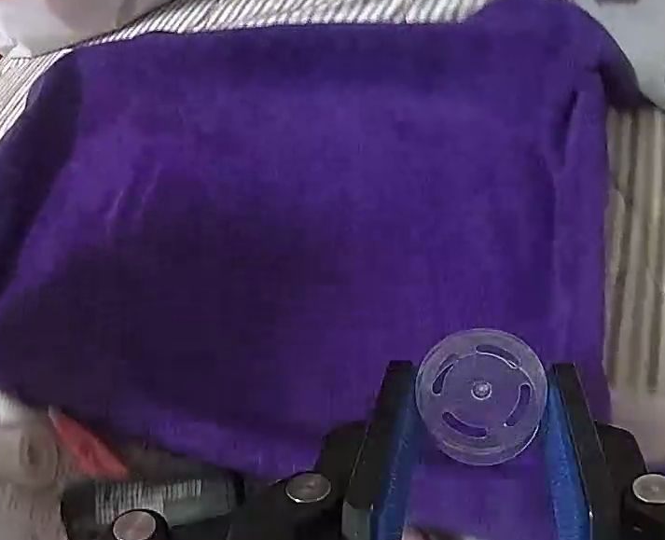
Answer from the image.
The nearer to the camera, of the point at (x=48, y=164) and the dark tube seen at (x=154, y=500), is the dark tube seen at (x=154, y=500).
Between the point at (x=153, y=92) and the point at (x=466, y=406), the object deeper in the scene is the point at (x=153, y=92).
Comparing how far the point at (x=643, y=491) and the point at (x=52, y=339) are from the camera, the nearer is the point at (x=643, y=491).
